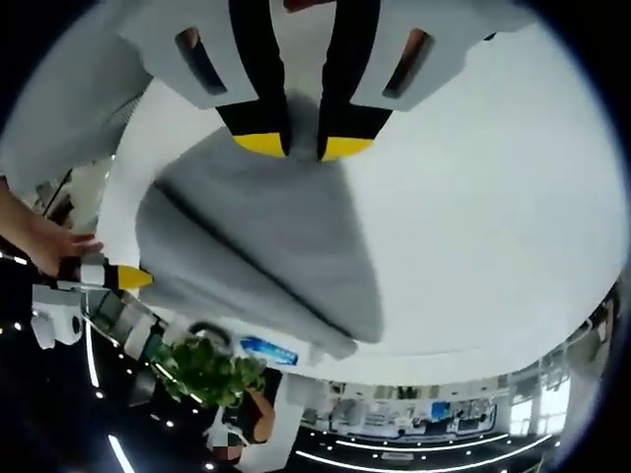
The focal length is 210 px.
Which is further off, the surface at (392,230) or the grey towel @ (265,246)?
the grey towel @ (265,246)
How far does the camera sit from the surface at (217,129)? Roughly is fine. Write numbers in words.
thirteen centimetres
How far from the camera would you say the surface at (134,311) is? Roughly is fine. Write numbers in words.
three hundred eighty centimetres
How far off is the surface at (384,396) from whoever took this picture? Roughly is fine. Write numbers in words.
two hundred eight centimetres
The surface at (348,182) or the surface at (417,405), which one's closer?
the surface at (348,182)
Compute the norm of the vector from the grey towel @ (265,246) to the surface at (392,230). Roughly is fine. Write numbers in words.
eleven centimetres
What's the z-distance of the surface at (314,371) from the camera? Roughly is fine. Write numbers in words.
eighty-two centimetres
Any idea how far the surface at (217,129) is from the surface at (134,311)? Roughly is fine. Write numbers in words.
six hundred centimetres
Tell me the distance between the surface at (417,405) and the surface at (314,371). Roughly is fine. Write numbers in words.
two hundred forty-five centimetres
